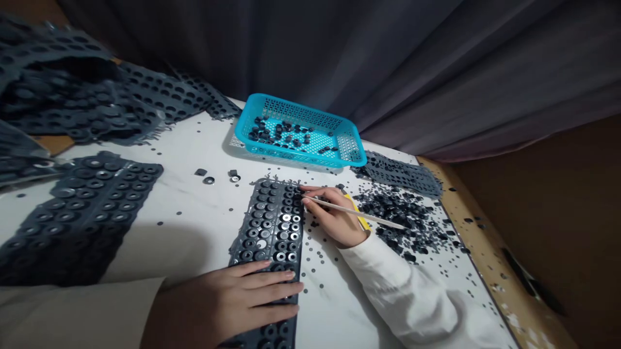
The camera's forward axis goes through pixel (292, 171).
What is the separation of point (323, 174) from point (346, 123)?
21.3cm

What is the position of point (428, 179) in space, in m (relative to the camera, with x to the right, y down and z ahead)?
(0.421, 0.032, 0.469)

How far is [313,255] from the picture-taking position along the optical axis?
0.787 feet

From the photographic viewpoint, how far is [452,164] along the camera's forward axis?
0.585m

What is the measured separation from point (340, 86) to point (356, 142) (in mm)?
170

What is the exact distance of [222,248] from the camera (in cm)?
20.6

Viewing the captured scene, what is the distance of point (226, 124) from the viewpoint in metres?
0.334

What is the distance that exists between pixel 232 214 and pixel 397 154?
0.564 metres

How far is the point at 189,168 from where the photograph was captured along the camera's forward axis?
254 mm

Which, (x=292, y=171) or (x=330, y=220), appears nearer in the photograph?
(x=330, y=220)

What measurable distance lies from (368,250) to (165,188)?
0.313 metres

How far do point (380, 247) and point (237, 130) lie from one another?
32.5 centimetres

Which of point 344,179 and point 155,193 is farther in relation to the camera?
point 344,179

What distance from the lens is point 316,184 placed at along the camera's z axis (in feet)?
1.060

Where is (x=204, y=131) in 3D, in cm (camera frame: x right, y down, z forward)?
(-17.7, -10.8, 30.6)

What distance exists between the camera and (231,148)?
1.001ft

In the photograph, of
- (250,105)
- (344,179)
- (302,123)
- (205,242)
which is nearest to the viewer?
(205,242)

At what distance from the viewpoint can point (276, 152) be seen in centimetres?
32.8

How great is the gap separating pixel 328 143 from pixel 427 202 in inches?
13.91

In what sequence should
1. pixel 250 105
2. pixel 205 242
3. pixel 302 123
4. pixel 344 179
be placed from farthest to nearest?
pixel 302 123
pixel 344 179
pixel 250 105
pixel 205 242

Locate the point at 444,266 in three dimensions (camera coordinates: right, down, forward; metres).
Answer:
(0.320, 0.266, 0.318)

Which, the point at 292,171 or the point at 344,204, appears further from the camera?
the point at 292,171

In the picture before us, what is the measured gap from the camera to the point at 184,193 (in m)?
0.232
